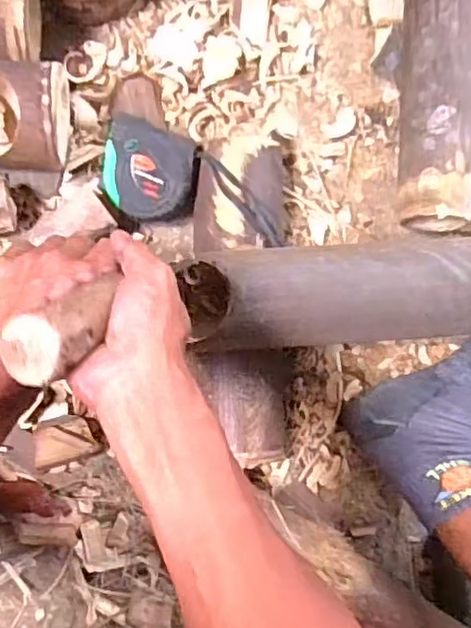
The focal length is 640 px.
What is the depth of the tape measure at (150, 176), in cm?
56.1
